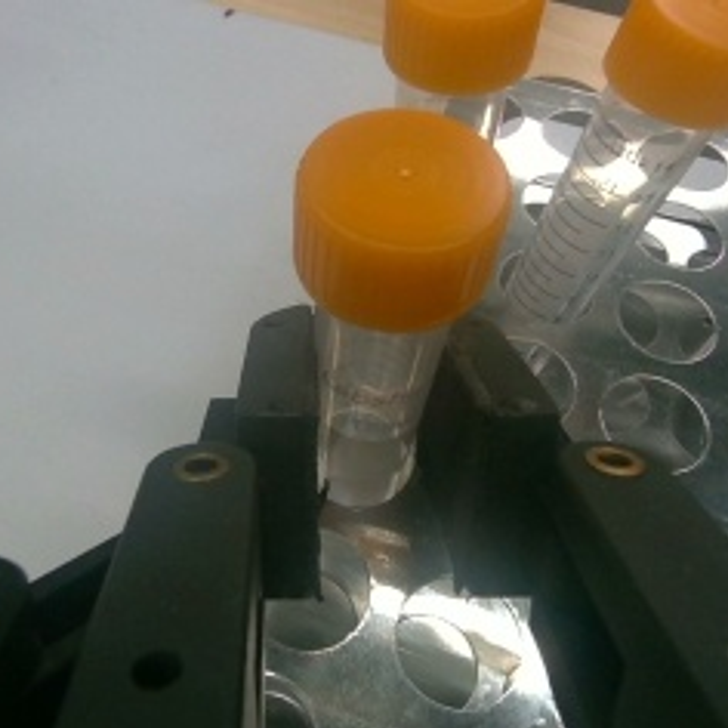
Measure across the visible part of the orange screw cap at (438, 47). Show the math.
Real span ≈ 1.9 cm
Endpoints: (384, 47), (532, 47)
Apparent span = 532 − 384 = 148 px
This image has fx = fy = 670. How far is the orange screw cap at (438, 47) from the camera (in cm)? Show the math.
Depth = focal length × real span / apparent span = 670 × 1.9 / 148 = 8.6 cm
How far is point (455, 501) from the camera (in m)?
0.084
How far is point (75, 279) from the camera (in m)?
0.221
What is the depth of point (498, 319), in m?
0.127
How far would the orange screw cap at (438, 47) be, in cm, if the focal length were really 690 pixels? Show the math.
Depth = focal length × real span / apparent span = 690 × 1.9 / 148 = 8.9 cm
